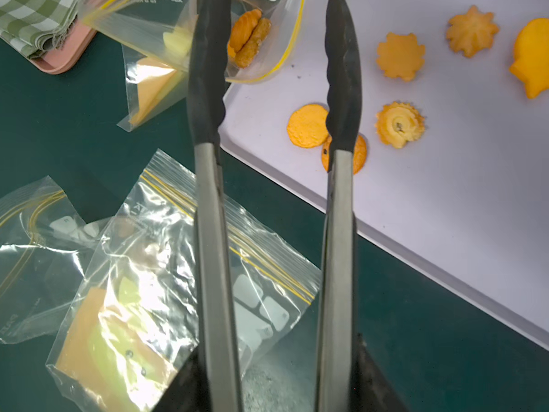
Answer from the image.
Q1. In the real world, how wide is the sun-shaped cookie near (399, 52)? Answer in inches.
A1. 1.6 in

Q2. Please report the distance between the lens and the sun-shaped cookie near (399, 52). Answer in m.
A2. 0.290 m

